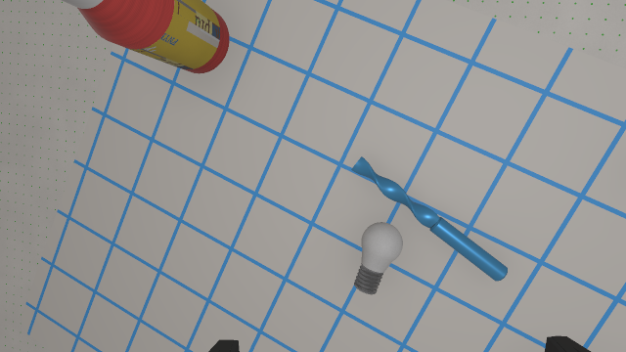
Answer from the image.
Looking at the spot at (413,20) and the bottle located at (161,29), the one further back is the spot at (413,20).
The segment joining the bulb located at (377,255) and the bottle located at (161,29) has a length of 18.8 cm.
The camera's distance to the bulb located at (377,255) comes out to 22.9 cm.
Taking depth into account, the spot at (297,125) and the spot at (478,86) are 12.6 cm apart.
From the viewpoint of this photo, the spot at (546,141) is 22.6 cm away.
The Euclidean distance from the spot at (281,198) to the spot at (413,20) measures 15.7 cm.
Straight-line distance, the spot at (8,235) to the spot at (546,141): 45.5 cm.
